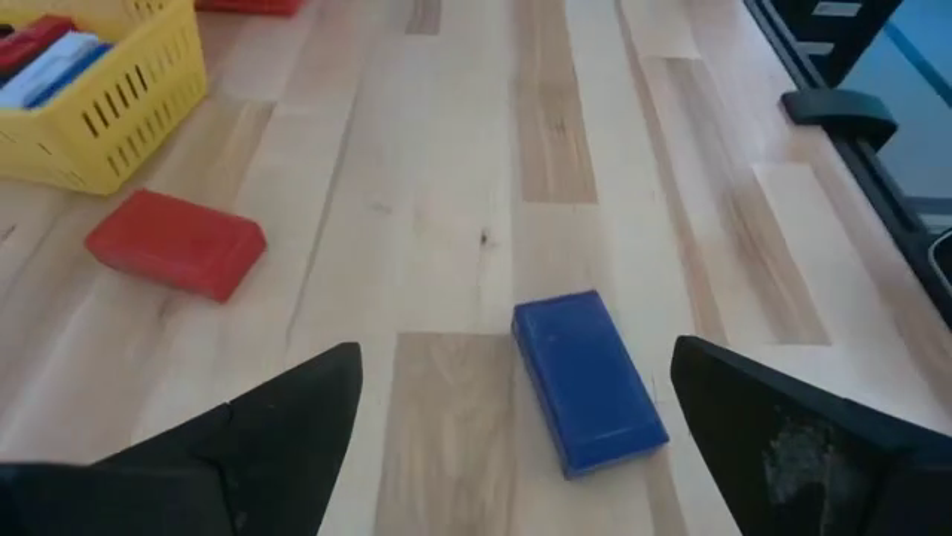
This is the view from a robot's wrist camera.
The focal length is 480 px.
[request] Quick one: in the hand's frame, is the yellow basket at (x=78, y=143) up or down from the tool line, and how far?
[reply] It's 3.8 cm up in the gripper's frame.
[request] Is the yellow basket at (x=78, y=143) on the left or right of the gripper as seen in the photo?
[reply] From what I can see, left.
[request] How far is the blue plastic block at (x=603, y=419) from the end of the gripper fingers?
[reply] It's 6.6 cm.
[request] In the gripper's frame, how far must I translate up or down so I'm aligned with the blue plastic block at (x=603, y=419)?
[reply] Shift 4.5 cm down.
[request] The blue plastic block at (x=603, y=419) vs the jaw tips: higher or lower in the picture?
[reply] In the picture, the blue plastic block at (x=603, y=419) appears lower than the jaw tips.
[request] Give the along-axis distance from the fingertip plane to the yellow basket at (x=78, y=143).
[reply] 10.8 cm forward.
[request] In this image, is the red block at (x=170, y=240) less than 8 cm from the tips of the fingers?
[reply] Nope
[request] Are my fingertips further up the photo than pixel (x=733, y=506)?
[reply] Yep.
